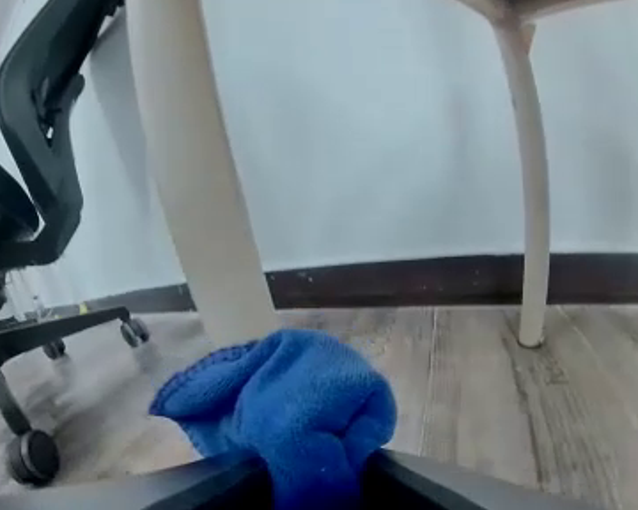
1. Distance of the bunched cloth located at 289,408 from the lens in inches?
3.2
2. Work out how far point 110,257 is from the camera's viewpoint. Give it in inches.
32.5
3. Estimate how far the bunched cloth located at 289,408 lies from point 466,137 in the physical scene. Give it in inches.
16.5
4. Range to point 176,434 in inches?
9.3
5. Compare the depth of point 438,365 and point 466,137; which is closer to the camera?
point 438,365
